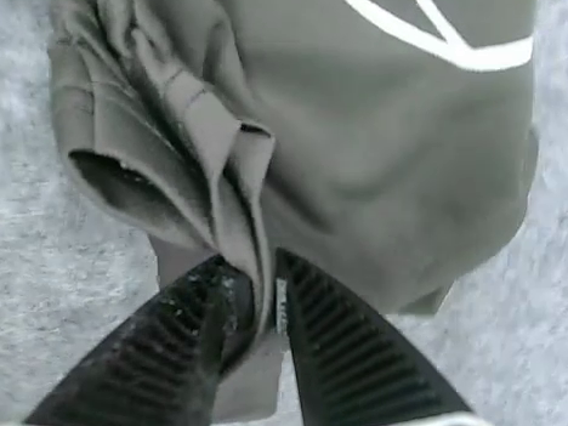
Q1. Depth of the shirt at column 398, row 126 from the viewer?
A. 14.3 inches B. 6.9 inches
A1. B

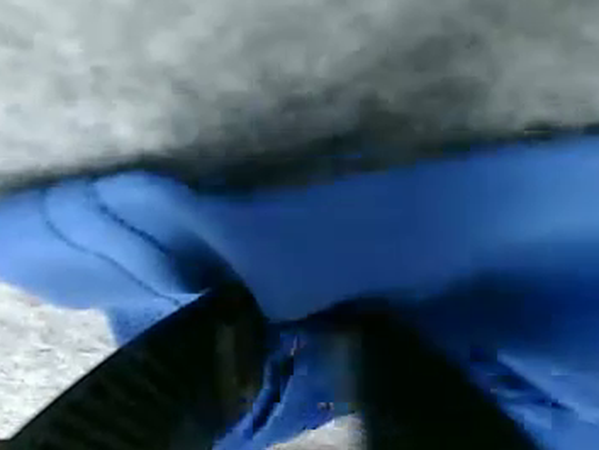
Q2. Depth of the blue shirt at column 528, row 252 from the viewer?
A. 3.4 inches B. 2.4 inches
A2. A

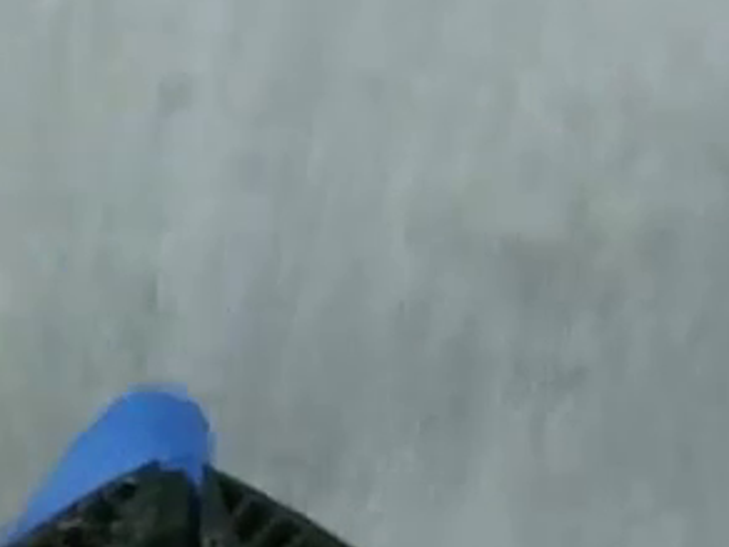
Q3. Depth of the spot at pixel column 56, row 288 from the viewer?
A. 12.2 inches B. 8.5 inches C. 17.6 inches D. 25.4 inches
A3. A

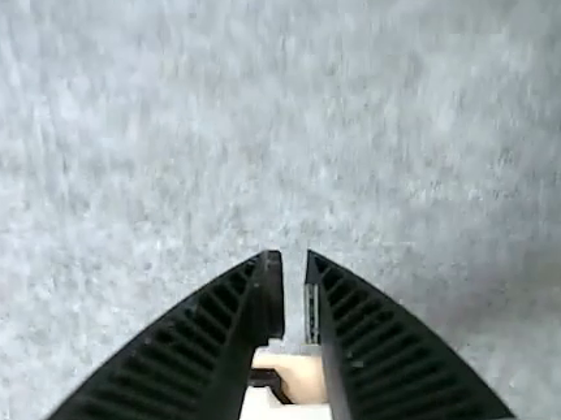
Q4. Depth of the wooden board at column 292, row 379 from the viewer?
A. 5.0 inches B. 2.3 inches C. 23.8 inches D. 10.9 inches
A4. D

